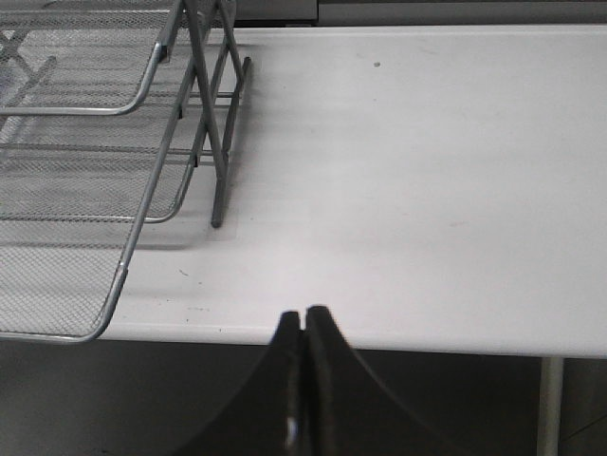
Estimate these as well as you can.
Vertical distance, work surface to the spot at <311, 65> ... 0.0cm
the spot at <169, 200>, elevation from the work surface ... 4.1cm
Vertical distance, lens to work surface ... 39.3cm
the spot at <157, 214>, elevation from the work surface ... 4.5cm
